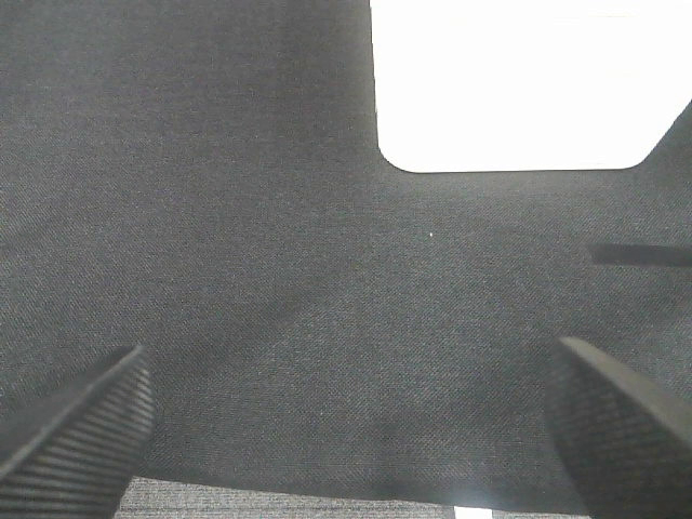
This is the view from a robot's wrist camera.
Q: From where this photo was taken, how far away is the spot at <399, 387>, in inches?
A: Approx. 13in.
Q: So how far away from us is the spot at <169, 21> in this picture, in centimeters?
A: Approx. 57cm.
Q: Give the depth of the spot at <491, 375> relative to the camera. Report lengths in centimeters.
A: Approx. 34cm.
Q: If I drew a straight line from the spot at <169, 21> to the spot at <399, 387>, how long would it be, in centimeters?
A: Approx. 45cm.
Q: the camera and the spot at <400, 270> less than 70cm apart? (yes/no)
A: Yes.
